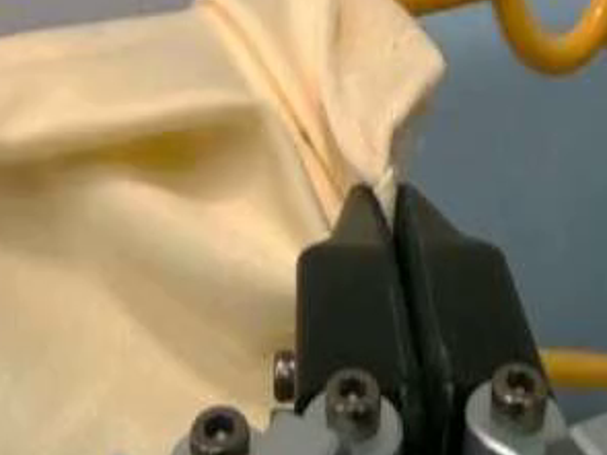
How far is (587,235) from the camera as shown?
28.38 inches

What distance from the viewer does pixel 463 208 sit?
0.668 meters

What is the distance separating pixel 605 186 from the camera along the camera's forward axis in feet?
2.334

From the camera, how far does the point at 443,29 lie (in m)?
0.631

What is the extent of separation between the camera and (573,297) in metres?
0.738

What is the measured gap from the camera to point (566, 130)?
2.227ft

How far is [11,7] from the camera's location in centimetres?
62.9
